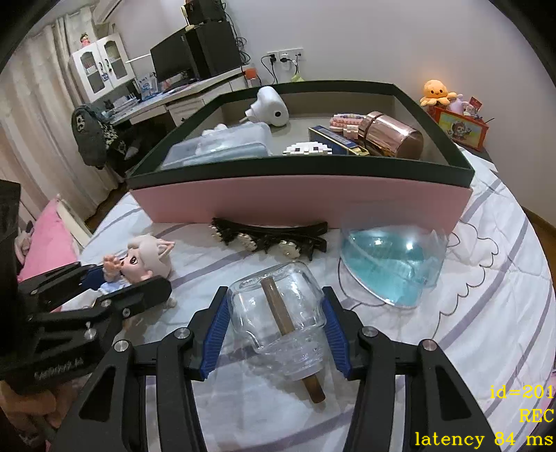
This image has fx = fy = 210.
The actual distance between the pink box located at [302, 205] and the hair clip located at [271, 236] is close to 3 centimetres.
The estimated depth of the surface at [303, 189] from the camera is 13 centimetres.
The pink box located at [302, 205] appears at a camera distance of 14 centimetres.
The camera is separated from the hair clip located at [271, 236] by 15 centimetres.
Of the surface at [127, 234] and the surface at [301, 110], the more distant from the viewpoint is the surface at [301, 110].
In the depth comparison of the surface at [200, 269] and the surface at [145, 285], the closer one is the surface at [145, 285].
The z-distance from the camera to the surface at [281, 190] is 14 centimetres.
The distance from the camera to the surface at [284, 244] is 14 centimetres.
